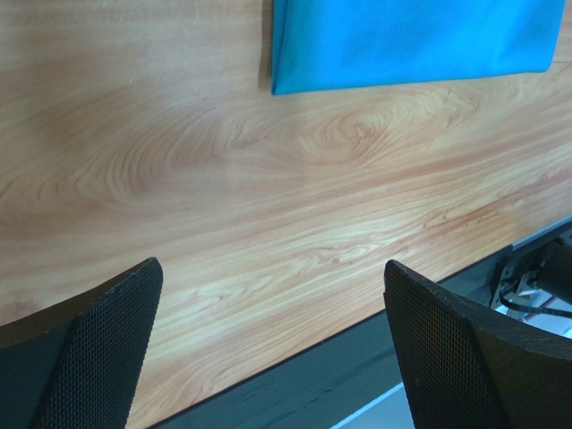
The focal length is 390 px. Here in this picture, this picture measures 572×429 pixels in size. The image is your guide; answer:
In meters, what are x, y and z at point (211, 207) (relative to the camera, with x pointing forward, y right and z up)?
(0.198, -0.039, 0.004)

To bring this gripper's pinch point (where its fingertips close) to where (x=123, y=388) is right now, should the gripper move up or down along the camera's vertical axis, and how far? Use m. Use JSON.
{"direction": "down", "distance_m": 0.030}

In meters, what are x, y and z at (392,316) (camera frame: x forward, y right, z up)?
(0.138, 0.037, -0.036)

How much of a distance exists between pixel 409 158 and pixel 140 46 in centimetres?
18.8

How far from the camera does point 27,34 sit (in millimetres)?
128

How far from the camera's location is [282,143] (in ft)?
0.68

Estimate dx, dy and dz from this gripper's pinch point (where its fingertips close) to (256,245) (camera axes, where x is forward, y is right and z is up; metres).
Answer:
(0.077, -0.012, 0.003)

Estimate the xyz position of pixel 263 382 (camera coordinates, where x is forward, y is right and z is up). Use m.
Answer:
(0.282, -0.017, -0.124)

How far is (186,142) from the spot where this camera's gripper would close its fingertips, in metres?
0.07

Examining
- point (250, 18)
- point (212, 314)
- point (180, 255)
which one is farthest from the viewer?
point (212, 314)

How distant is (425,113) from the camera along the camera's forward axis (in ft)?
0.85

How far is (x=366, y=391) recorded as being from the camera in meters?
0.38

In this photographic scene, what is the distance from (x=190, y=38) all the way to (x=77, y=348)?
0.13 metres

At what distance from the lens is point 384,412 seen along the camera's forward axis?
418 mm

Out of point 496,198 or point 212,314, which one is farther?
point 496,198

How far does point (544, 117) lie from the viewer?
351 mm

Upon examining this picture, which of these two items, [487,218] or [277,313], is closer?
[277,313]

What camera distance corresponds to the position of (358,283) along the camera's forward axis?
0.30 metres

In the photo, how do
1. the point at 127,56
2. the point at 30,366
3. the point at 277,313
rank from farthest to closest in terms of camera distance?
the point at 277,313, the point at 127,56, the point at 30,366

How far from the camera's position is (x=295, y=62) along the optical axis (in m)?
0.17

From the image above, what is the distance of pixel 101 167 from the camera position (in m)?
0.16

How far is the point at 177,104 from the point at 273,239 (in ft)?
0.32

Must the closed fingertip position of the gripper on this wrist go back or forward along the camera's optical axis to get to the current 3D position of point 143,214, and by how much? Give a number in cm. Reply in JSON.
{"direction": "forward", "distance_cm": 3.0}

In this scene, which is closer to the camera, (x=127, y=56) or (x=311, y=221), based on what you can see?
(x=127, y=56)

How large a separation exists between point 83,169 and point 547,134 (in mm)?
395

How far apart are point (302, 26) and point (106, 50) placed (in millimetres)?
82

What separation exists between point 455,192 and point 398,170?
0.08 metres
